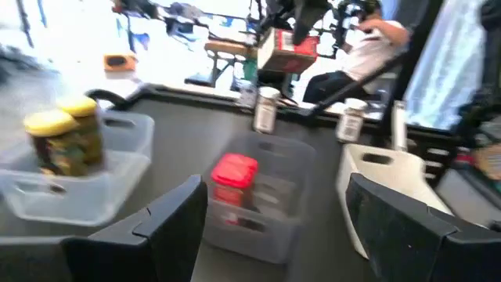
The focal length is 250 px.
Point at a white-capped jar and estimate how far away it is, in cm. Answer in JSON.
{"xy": [350, 124], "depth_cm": 62.9}
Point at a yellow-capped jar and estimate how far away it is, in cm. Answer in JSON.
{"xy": [51, 126], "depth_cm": 31.8}
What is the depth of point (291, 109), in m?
0.787
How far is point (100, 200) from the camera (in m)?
0.317
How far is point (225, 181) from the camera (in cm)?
31.4
